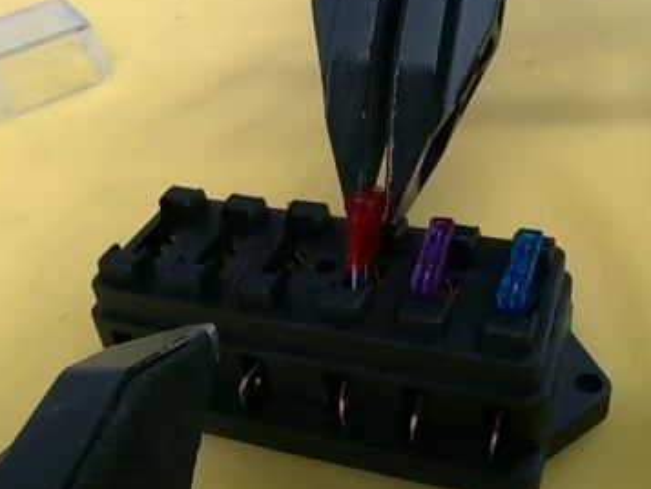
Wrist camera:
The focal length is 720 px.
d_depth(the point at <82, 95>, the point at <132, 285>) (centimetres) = 13.4
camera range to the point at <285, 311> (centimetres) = 13.4
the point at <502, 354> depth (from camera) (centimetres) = 11.8
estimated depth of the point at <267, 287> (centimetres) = 13.4
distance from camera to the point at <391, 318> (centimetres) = 12.9
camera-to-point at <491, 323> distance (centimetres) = 11.9
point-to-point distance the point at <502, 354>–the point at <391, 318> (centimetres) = 2.1
